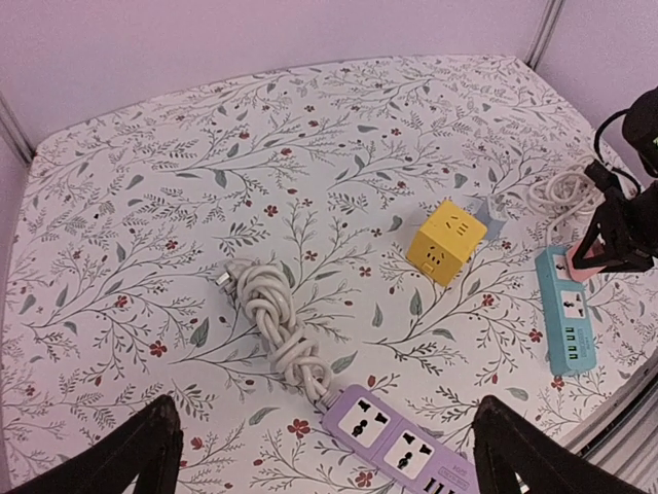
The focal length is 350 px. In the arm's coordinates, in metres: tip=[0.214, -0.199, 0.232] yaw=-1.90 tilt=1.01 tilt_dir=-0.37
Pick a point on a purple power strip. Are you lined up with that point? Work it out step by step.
Purple power strip: pixel (392, 443)
Where the gripper would land, going straight down: (310, 437)
Gap right in the image ≈ 0.068 m
Gap up in the image ≈ -0.007 m
Image right, in the arm's axes = (cos(yaw), sin(yaw)) = (cos(-1.90), sin(-1.90)) = (-0.323, -0.946)
Image up, in the arm's axes = (-sin(yaw), cos(yaw)) = (0.946, -0.323)
Move = gap right × image right + gap up × image up = 0.068 × (-0.323, -0.946) + (-0.007) × (0.946, -0.323) = (-0.029, -0.062) m
Target = tip + move = (0.214, -0.199) + (-0.029, -0.062) = (0.185, -0.261) m
Distance to move = √((-0.029)² + (-0.062)²) = 0.068 m
Lined up (within 0.02 m)? 0.068 ≥ 0.02, so no
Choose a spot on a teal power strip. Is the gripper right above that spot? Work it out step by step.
Teal power strip: pixel (572, 350)
Where the gripper would land, going straight down: (310, 437)
Gap right in the image ≈ 0.284 m
Gap up in the image ≈ 0.062 m
Image right, in the arm's axes = (cos(yaw), sin(yaw)) = (cos(-1.90), sin(-1.90)) = (-0.323, -0.946)
Image up, in the arm's axes = (-sin(yaw), cos(yaw)) = (0.946, -0.323)
Move = gap right × image right + gap up × image up = 0.284 × (-0.323, -0.946) + 0.062 × (0.946, -0.323) = (-0.033, -0.289) m
Target = tip + move = (0.214, -0.199) + (-0.033, -0.289) = (0.181, -0.488) m
Distance to move = √((-0.033)² + (-0.289)²) = 0.291 m
Lined up (within 0.02 m)? 0.291 ≥ 0.02, so no
